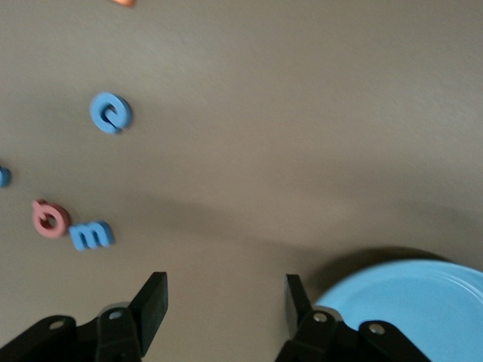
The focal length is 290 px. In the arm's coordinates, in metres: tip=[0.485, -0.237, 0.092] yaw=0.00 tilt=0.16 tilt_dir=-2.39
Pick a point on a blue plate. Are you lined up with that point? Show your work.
Blue plate: pixel (430, 298)
Spot straight below the gripper: (245, 231)
Offset right in the picture ≈ 0.158 m
Offset up in the picture ≈ -0.054 m
Picture right, in the arm's axes = (cos(yaw), sin(yaw)) = (cos(0.00), sin(0.00)) = (1.000, 0.000)
Picture up, in the arm's axes = (-sin(yaw), cos(yaw)) = (0.000, 1.000)
Move = offset right × picture right + offset up × picture up = 0.158 × (1.000, 0.000) + (-0.054) × (0.000, 1.000) = (0.158, -0.054) m
Goal = tip + move = (0.485, -0.237) + (0.158, -0.054) = (0.643, -0.291) m
Distance to move = √(0.158² + (-0.054)²) = 0.167 m
Lined up (within 0.02 m)? 0.167 ≥ 0.02, so no
